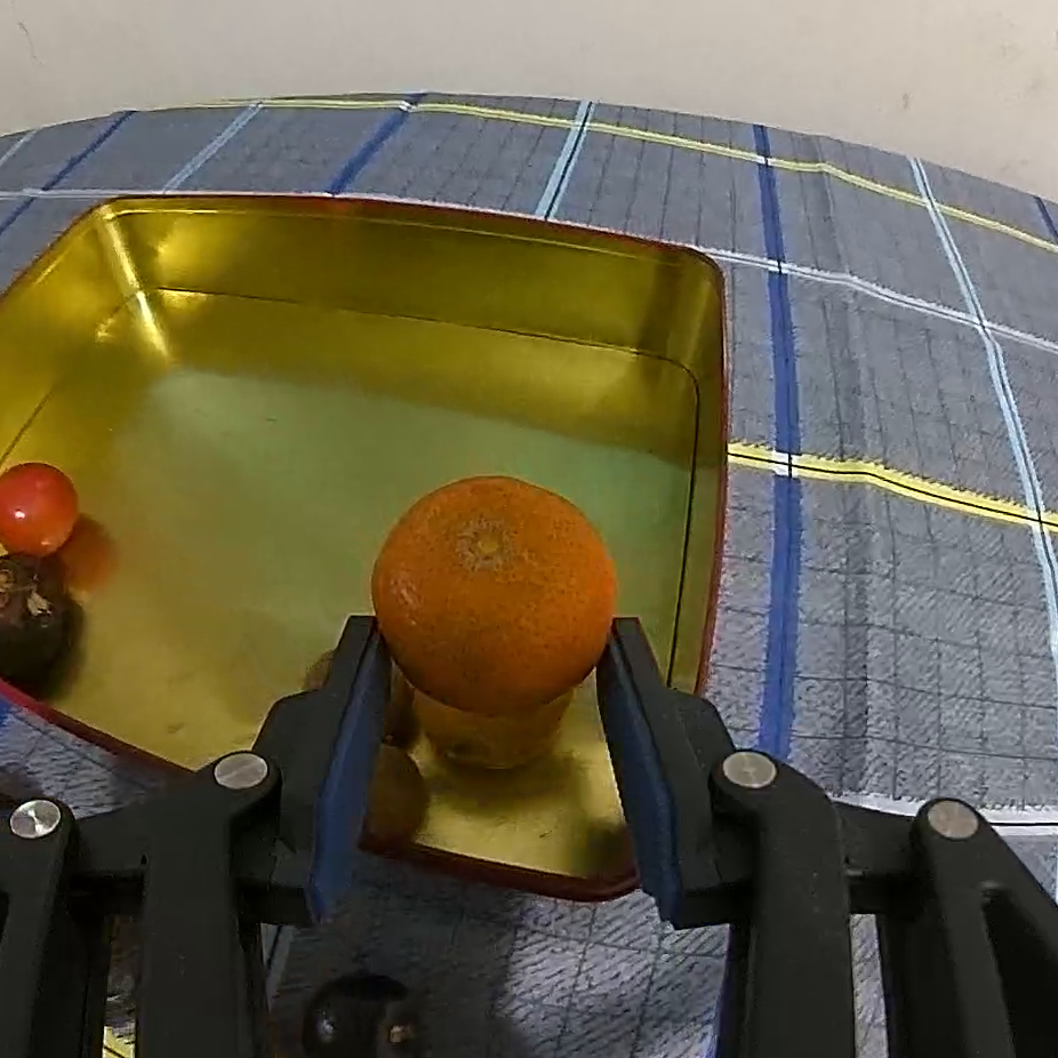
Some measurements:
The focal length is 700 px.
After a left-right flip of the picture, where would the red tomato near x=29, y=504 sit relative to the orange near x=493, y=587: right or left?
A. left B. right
B.

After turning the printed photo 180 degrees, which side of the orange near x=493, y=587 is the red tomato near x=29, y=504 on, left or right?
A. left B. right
B.

